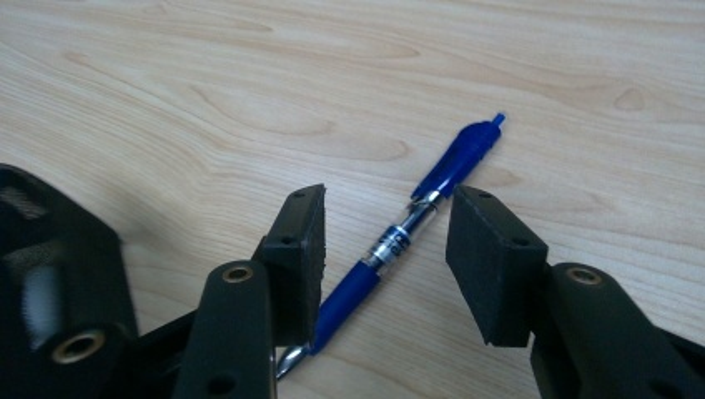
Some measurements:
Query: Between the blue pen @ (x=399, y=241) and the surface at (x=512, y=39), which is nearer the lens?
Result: blue pen @ (x=399, y=241)
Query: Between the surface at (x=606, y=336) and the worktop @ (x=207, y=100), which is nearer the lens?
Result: surface at (x=606, y=336)
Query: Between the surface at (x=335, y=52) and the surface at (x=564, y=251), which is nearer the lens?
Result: surface at (x=564, y=251)
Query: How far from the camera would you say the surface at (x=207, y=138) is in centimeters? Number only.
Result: 19.8
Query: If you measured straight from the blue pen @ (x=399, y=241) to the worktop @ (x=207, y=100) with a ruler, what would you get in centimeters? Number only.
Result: 14.5
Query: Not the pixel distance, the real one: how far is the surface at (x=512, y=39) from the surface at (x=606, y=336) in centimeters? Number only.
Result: 18.6
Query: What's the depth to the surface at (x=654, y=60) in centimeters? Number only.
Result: 17.6
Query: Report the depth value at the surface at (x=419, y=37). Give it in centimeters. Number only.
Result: 20.8
